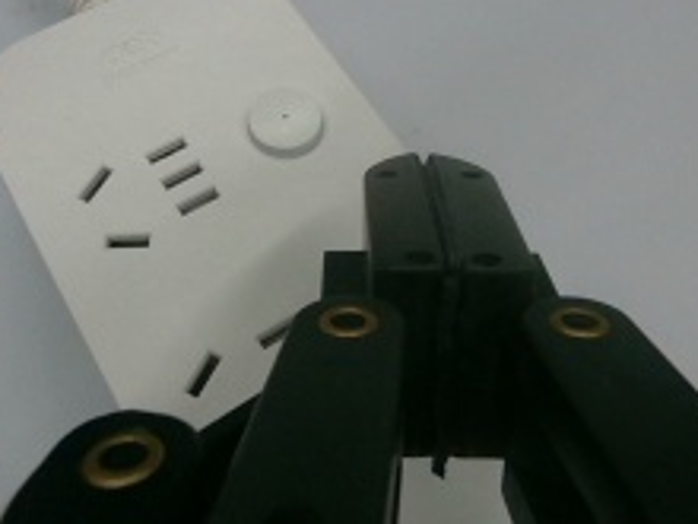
> Pixel [436, 385] and pixel [528, 131]: distance (millimetres)? Leave out the unit.
105
> Pixel [661, 138] and pixel [391, 17]: distance (millimetres)? Leave out the unit.
77
> Pixel [458, 300] and pixel [471, 204]: distance (millimetres)? Leave out the unit.
18
> Depth-wise, pixel [230, 401] or pixel [391, 17]: which comes first?
pixel [230, 401]
> Which is the closer of the two, pixel [471, 204] or pixel [528, 131]?
pixel [471, 204]
